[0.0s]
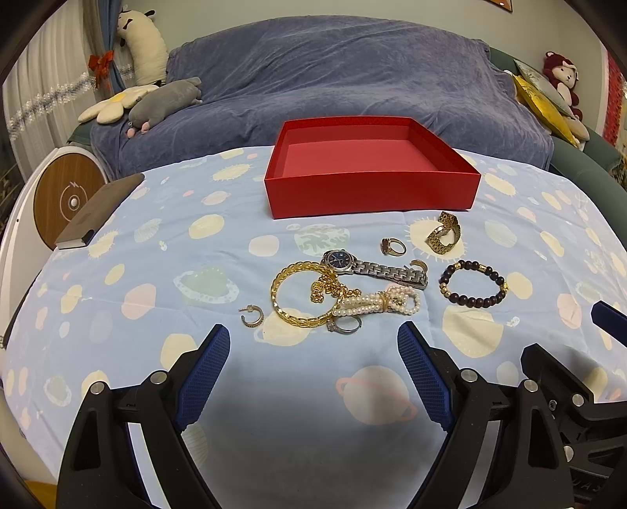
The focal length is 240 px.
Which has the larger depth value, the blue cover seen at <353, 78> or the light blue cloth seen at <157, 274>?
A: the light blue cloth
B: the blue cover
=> B: the blue cover
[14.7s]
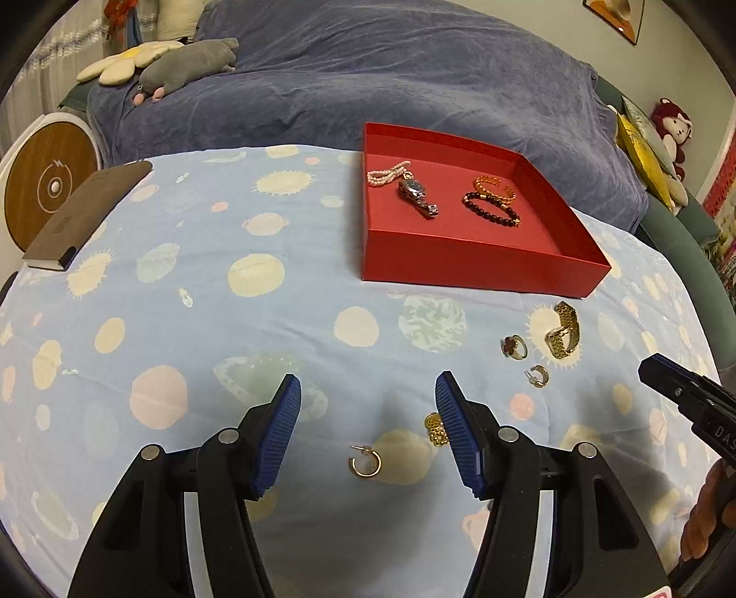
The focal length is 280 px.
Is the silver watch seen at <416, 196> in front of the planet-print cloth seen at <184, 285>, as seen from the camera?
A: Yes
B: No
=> B: No
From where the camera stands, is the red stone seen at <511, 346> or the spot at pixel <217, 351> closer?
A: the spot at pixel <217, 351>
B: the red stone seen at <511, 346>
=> A: the spot at pixel <217, 351>
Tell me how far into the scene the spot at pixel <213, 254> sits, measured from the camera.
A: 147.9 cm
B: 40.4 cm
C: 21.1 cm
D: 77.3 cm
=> C: 21.1 cm
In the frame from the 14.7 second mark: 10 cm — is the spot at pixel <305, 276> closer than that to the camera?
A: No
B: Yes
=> A: No
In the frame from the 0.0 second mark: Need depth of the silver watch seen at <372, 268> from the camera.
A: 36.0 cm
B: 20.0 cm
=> B: 20.0 cm
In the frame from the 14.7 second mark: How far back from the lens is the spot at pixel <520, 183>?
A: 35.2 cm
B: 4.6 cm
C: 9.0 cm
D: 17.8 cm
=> A: 35.2 cm
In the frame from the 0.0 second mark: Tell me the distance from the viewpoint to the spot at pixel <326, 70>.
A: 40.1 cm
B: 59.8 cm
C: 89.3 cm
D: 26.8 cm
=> C: 89.3 cm
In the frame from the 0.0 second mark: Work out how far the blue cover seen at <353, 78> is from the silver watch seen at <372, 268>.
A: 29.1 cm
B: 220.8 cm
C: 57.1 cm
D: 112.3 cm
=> D: 112.3 cm
